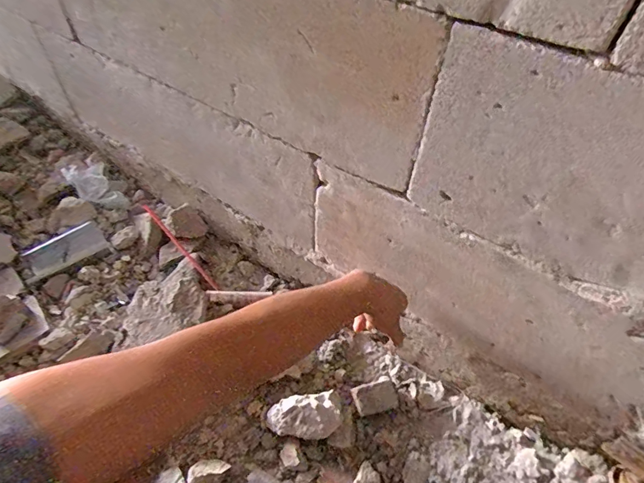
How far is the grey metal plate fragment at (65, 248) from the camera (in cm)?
80.4
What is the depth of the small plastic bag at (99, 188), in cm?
89.6
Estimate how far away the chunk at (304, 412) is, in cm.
64.8
